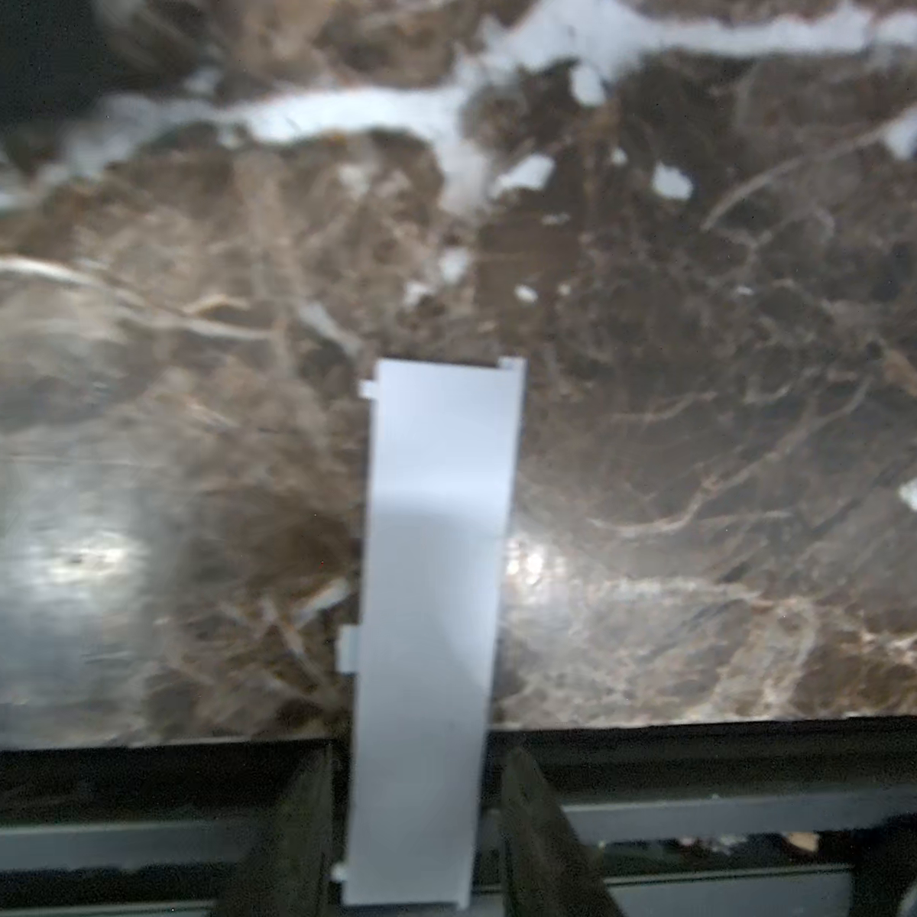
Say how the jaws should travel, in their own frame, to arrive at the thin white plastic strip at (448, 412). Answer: 0.5 centimeters right, 5.8 centimeters up, 1.8 centimeters forward
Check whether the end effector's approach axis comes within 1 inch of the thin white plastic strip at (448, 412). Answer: no
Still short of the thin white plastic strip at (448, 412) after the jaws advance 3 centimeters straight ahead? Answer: no
